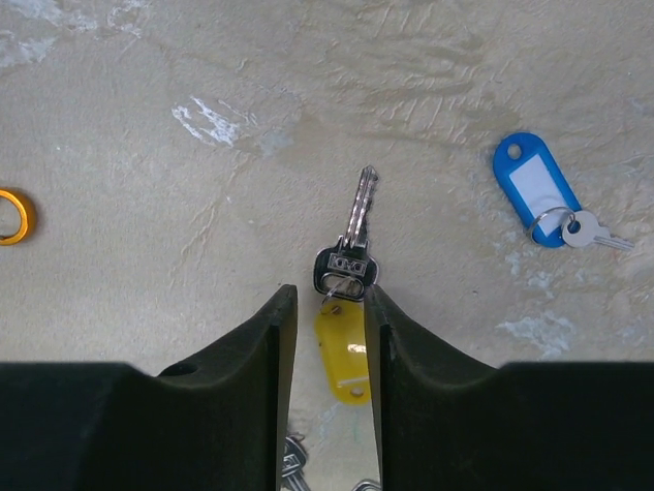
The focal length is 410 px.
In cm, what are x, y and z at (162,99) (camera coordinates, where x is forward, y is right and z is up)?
(15.0, -6.1, 5.4)

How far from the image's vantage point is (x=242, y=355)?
0.084 m

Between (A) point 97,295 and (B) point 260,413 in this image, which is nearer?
(B) point 260,413

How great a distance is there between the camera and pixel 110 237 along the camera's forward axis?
0.162 m

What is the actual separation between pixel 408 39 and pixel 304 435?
168 mm

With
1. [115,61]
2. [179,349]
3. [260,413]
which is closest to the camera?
[260,413]

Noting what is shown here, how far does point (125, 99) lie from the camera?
0.151 m

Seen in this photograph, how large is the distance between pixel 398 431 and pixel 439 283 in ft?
0.341

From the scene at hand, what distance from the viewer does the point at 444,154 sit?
6.05 inches

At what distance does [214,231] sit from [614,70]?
0.162 meters

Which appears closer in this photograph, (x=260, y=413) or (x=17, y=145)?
(x=260, y=413)

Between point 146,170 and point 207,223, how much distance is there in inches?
1.20

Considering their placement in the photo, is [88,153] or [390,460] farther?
[88,153]

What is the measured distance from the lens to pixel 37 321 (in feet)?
0.558

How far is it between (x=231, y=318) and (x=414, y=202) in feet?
0.290

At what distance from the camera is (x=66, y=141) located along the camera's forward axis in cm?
15.4

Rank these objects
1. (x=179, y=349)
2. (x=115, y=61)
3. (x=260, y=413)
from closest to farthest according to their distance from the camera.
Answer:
1. (x=260, y=413)
2. (x=115, y=61)
3. (x=179, y=349)

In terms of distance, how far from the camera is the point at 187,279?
0.165m

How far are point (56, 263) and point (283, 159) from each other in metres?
0.102

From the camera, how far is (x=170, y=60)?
14.7 centimetres

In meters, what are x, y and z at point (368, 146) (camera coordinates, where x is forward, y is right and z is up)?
(0.153, 0.016, 0.037)

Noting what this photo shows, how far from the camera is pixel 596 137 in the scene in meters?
0.151

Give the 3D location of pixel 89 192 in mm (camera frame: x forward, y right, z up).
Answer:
(158, -92, 20)
